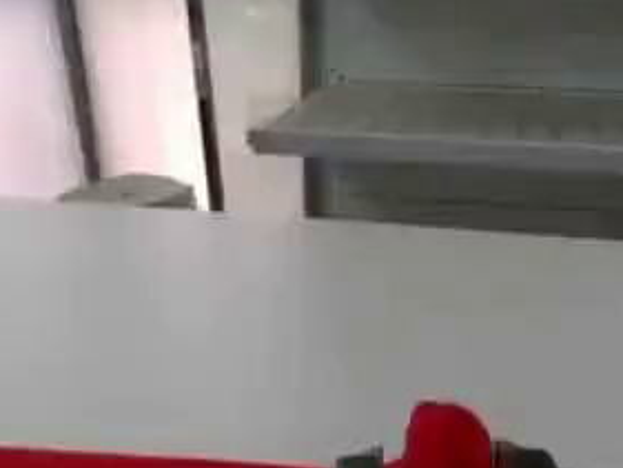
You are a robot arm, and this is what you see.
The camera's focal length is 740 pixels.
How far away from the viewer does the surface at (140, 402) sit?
~375 millimeters.
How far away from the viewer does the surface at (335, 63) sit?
~1502 millimeters.
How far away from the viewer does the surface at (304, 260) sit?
~535 millimeters.
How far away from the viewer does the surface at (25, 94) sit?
~2074 millimeters.
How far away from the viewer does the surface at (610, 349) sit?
~391 millimeters.
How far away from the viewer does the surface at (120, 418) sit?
~363 millimeters.
